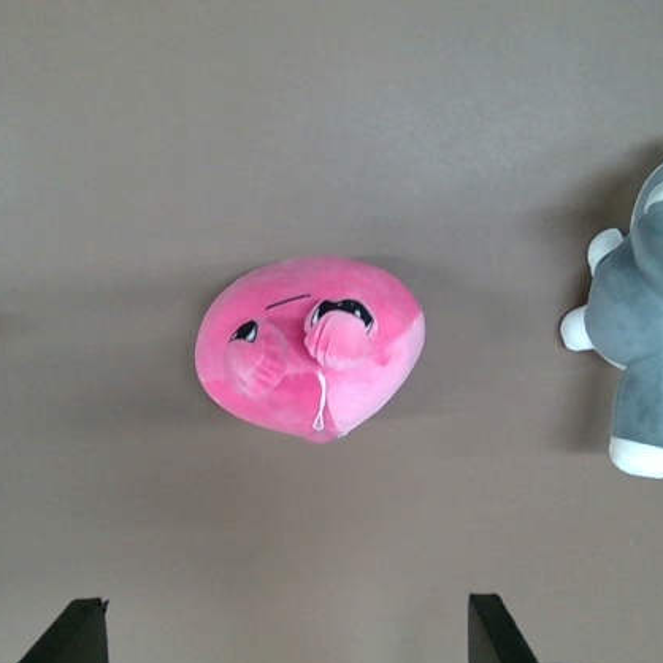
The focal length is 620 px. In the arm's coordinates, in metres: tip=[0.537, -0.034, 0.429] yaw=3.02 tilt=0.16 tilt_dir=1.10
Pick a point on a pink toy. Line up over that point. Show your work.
Pink toy: at (305, 348)
Going straight down, the gripper lands at: (329, 371)
Error right in the picture ≈ -0.019 m
Error up in the picture ≈ 0.009 m
Picture right, in the arm's axes = (cos(yaw), sin(yaw)) = (cos(3.02), sin(3.02)) = (-0.993, 0.121)
Picture up, in the arm's axes = (-sin(yaw), cos(yaw)) = (-0.121, -0.993)
Move = error right * picture right + error up * picture up = -0.019 * (-0.993, 0.121) + 0.009 * (-0.121, -0.993) = (0.018, -0.011) m
New position = tip + move = (0.537, -0.034) + (0.018, -0.011) = (0.555, -0.045) m
Distance to move = sqrt(0.018^2 + (-0.011)^2) = 0.021 m
Lined up to begin with (within 0.02 m)? 0.021 >= 0.02, so no
